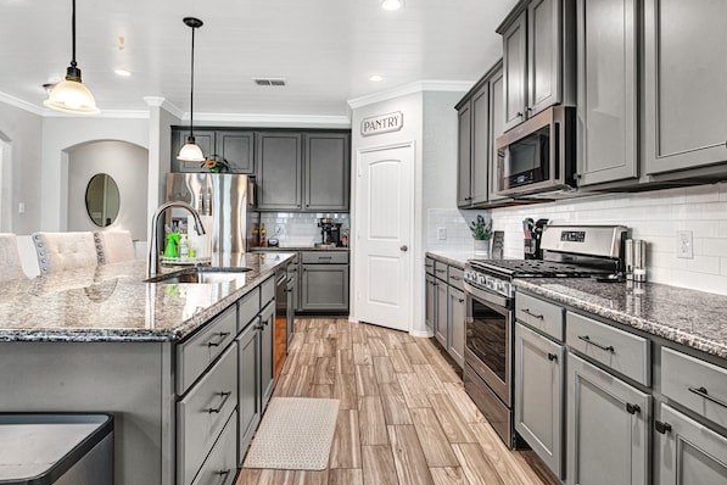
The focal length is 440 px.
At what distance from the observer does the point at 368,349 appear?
13.5 ft

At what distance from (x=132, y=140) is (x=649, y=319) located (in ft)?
20.5

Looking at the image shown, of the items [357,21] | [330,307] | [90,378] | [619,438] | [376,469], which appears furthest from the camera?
[330,307]

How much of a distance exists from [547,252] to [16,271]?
10.1 ft

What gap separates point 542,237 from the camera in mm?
3059

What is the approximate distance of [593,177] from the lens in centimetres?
208

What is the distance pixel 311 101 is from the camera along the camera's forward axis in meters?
5.35

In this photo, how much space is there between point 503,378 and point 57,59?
4.72 m

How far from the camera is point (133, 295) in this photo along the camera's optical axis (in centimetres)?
154

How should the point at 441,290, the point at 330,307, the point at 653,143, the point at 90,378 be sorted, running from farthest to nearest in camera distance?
the point at 330,307
the point at 441,290
the point at 653,143
the point at 90,378

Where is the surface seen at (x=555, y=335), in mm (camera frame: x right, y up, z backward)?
(766, -371, -1773)

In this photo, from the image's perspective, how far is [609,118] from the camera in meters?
1.95

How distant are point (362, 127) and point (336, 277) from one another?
1863 millimetres

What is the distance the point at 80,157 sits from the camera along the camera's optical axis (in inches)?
268

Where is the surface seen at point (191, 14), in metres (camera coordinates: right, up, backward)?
(-1.26, 1.67, -3.23)

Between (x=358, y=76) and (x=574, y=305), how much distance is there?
3.53 m

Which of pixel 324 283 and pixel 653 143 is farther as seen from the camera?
pixel 324 283

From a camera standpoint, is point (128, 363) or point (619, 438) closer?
point (128, 363)

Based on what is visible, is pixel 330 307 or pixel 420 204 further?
pixel 330 307

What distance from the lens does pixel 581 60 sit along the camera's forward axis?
2.19 meters

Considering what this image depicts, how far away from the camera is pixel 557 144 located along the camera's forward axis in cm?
231

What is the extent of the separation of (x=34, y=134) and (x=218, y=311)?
5.90m

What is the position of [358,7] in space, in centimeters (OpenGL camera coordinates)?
(-3, 164, -312)
